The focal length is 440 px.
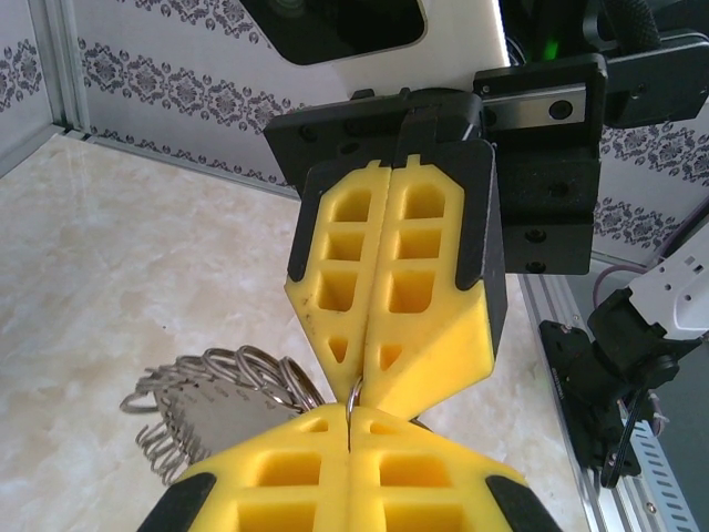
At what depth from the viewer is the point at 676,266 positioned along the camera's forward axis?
403mm

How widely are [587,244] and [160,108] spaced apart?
0.69 metres

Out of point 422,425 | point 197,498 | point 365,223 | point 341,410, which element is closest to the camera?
point 197,498

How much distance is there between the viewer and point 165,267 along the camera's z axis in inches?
19.54

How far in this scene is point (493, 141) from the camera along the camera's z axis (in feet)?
0.44

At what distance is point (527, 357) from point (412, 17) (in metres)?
0.52

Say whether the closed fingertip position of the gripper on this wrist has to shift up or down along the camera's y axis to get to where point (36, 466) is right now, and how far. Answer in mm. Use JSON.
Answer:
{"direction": "down", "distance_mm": 115}

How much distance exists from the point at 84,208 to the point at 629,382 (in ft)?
2.14

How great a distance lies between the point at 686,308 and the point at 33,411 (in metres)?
0.58

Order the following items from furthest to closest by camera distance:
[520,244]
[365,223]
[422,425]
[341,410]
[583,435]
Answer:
[583,435], [422,425], [520,244], [365,223], [341,410]

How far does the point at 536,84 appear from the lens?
0.12 m

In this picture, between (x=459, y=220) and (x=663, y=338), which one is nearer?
(x=459, y=220)

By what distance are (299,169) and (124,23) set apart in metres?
0.61

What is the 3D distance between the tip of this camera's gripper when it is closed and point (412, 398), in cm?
1.6

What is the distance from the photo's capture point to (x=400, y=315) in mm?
99

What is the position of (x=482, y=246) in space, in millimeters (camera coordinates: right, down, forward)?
(30, -5, 97)

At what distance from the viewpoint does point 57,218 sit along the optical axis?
505 mm

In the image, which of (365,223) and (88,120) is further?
(88,120)

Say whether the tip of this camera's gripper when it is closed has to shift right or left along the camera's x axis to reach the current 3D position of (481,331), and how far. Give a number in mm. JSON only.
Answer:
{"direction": "right", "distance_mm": 30}

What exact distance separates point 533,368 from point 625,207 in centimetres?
36.7

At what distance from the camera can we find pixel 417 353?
0.10 meters

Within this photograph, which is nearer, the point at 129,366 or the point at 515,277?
the point at 129,366

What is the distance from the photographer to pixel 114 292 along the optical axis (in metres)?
0.46

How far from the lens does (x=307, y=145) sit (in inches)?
5.69

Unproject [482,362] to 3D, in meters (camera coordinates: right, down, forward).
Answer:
(0.033, 0.023, 0.105)

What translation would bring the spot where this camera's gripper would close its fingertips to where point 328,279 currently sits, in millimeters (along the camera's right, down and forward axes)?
(-6, -32, 19)

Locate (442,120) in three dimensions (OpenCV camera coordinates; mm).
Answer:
(25, -40, 115)
